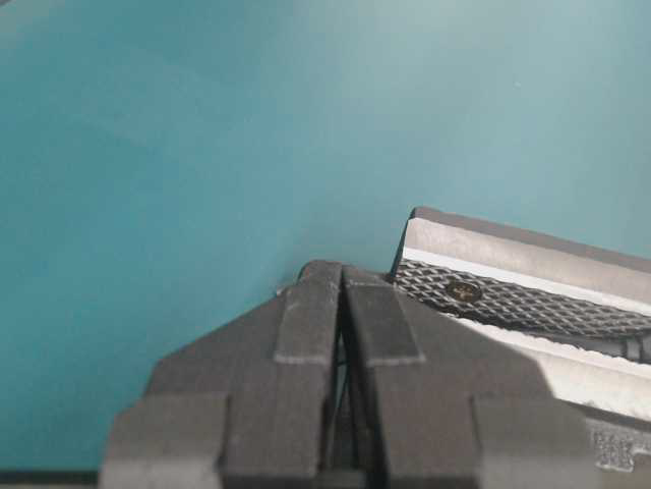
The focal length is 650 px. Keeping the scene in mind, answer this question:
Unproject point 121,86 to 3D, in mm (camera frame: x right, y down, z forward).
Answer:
(-85, -68, 286)

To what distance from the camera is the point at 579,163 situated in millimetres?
291

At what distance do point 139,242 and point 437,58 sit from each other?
0.175m

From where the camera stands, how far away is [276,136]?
0.279 meters

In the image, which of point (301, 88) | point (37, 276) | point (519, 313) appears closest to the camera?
point (519, 313)

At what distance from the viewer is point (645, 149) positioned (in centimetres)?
30.1

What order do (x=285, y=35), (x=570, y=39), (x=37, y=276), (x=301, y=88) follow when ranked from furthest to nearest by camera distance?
(x=570, y=39) > (x=285, y=35) > (x=301, y=88) > (x=37, y=276)

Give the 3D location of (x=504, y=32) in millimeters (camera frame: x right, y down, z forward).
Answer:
(100, -110, 340)

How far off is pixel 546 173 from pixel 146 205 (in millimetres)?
171

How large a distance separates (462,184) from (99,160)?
15.1 cm

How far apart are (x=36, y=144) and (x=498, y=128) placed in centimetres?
20.1

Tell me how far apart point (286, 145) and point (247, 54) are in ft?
0.197

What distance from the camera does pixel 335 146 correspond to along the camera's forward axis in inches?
11.02

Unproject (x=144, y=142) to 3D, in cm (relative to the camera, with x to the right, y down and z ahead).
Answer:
(-7.0, -4.1, 26.9)

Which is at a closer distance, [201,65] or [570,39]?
[201,65]

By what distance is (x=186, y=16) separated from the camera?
1.045 feet

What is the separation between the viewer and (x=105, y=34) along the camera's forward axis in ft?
0.999

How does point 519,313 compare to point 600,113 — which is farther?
point 600,113

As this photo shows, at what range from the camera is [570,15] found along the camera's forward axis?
0.356 m

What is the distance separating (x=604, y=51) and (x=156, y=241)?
0.839 ft

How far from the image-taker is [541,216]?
0.271m

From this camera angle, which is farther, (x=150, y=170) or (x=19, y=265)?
(x=150, y=170)

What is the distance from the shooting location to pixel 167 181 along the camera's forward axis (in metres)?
0.258
